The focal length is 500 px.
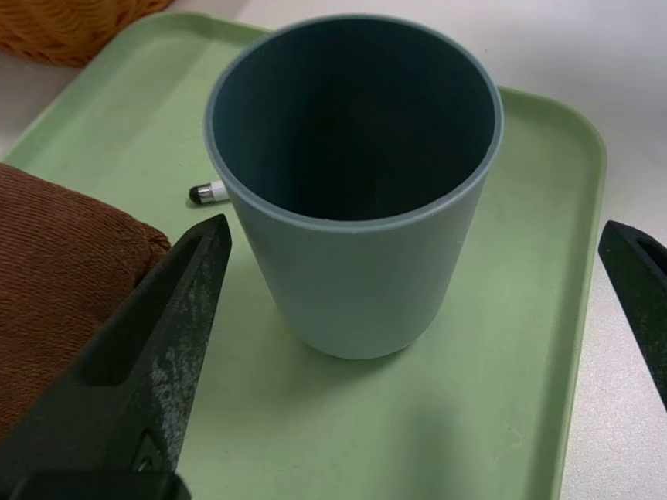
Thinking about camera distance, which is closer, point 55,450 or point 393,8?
point 55,450

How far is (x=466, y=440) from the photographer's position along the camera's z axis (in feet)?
0.577

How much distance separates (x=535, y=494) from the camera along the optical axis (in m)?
0.164

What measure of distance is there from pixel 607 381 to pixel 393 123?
0.130 metres

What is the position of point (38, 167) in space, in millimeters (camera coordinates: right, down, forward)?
(-142, -40, 253)

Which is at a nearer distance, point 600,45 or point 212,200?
point 212,200

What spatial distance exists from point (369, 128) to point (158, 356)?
0.108 metres

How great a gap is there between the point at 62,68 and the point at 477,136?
0.264 metres

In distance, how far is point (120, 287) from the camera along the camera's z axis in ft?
0.574

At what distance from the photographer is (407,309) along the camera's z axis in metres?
0.149

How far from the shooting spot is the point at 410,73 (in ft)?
0.465

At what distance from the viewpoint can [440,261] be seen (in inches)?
5.20

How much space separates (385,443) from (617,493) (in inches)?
3.27

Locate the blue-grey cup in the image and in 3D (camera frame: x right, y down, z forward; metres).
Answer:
(352,200), at (0.008, -0.019, 0.193)

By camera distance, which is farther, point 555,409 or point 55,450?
point 555,409

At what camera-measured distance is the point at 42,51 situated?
28.0 cm

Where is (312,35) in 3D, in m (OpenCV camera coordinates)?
(-0.005, -0.059, 0.138)

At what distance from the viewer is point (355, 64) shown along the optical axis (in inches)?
5.77
